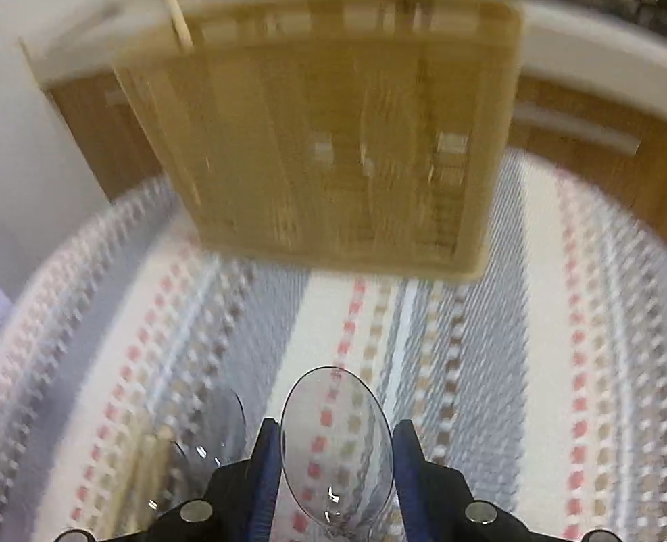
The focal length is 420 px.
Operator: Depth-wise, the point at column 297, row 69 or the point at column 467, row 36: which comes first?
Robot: the point at column 467, row 36
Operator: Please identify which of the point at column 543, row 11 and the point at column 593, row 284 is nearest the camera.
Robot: the point at column 593, row 284
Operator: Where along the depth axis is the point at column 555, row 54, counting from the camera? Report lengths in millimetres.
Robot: around 264 millimeters
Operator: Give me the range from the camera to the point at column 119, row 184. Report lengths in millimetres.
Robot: around 647 millimeters
